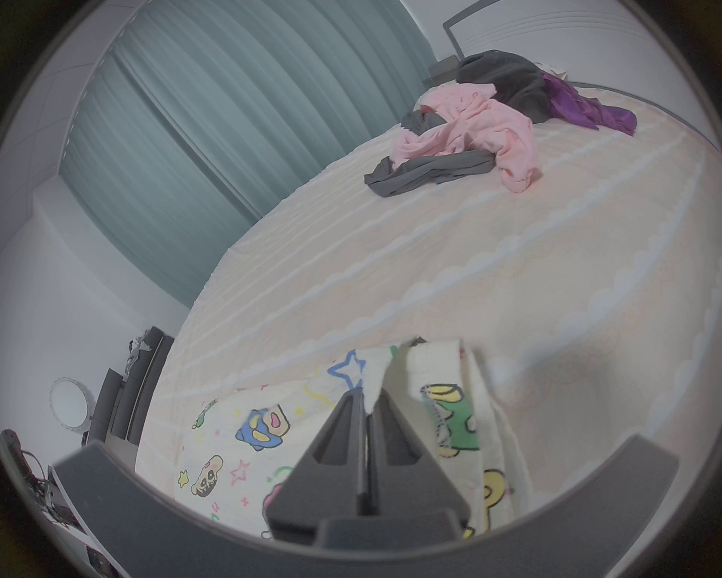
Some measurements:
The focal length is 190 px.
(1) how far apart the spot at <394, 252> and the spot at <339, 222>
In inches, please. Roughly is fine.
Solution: 7 inches.
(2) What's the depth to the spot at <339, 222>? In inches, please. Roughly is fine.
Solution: 13 inches.
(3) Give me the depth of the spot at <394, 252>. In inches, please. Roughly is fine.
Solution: 8 inches.
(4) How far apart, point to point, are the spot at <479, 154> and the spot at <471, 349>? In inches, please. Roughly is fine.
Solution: 9 inches.
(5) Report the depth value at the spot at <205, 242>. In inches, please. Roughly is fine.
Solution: 56 inches.
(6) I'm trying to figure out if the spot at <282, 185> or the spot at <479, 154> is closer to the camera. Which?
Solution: The spot at <479, 154>.
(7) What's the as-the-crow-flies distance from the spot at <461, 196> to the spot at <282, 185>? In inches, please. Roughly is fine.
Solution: 56 inches.
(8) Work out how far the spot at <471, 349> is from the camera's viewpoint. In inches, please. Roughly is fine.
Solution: 4 inches.
